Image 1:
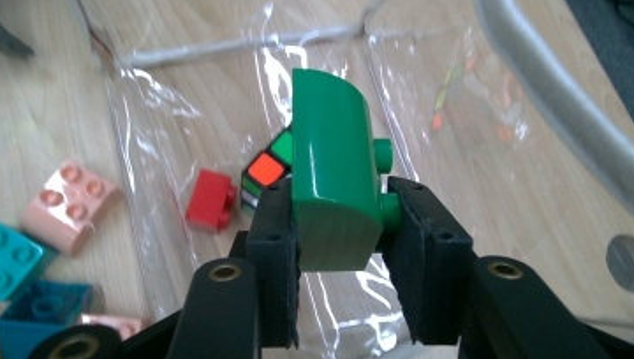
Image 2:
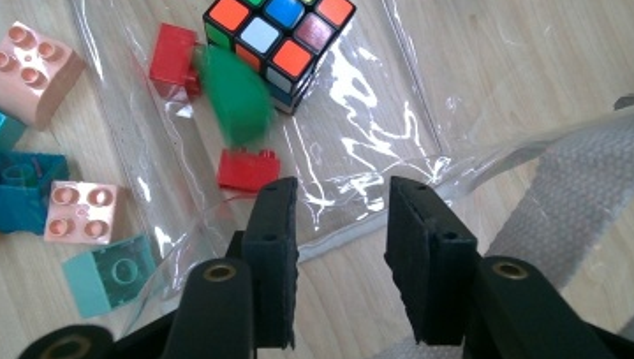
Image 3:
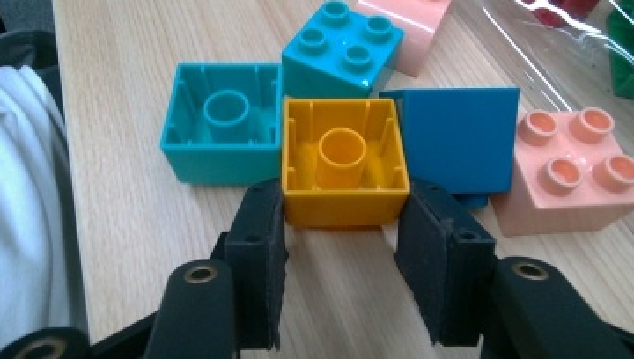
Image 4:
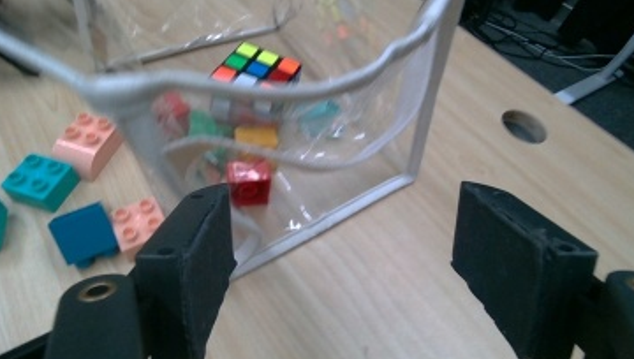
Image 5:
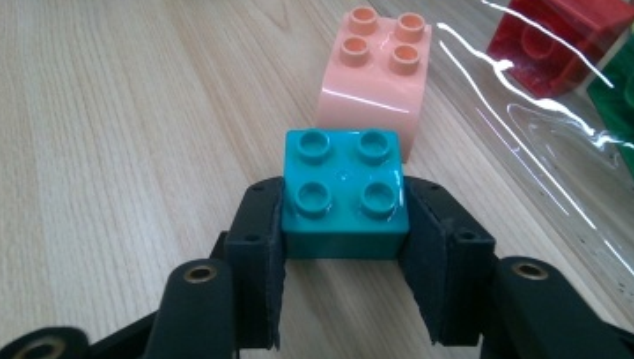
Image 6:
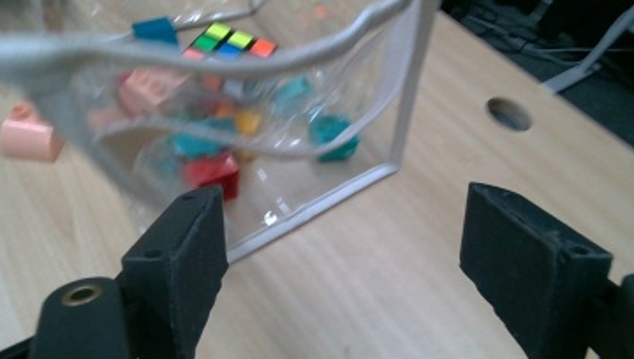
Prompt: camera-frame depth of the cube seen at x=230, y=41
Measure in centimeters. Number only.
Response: 28.7

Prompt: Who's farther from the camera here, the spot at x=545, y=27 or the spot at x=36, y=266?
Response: spot at x=545, y=27

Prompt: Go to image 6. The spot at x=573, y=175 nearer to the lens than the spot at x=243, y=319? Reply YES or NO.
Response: NO

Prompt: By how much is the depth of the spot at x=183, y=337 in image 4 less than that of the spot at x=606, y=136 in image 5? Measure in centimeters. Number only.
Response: 6.3

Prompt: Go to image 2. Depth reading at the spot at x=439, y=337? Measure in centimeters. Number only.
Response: 7.6

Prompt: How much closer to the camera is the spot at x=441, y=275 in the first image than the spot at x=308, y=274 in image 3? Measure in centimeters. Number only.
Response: 3.7

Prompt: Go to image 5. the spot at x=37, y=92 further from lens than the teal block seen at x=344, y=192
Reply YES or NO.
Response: YES

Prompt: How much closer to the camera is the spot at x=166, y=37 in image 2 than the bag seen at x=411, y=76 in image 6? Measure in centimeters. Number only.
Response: 5.0

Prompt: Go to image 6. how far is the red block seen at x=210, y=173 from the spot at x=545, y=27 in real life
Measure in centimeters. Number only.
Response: 210.2

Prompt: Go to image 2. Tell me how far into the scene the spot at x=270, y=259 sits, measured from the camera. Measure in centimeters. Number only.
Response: 7.0

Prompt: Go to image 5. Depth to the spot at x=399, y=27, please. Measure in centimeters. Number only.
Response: 12.5

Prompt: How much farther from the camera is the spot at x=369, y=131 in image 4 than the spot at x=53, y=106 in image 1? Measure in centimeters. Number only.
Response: 12.3

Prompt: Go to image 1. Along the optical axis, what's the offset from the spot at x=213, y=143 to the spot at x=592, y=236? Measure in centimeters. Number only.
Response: 5.7

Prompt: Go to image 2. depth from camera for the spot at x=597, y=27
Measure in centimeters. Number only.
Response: 30.1

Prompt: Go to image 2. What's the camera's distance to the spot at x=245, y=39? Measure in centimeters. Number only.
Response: 18.2

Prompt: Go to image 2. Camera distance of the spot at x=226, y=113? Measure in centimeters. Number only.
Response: 19.0

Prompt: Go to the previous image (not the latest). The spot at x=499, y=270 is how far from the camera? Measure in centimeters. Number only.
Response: 6.6

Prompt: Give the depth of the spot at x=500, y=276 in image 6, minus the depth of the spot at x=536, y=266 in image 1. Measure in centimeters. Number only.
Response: -21.6

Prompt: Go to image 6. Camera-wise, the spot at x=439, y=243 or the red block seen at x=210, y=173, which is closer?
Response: red block seen at x=210, y=173

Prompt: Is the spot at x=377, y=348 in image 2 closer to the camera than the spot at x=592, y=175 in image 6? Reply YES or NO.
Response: YES

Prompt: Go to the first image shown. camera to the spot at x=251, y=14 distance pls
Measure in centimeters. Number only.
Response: 29.4

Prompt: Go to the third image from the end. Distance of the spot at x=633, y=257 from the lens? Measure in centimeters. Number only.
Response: 32.9

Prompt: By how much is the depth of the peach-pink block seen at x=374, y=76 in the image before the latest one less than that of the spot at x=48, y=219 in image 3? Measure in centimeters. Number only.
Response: 3.2

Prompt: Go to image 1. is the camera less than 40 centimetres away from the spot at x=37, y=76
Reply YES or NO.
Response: YES

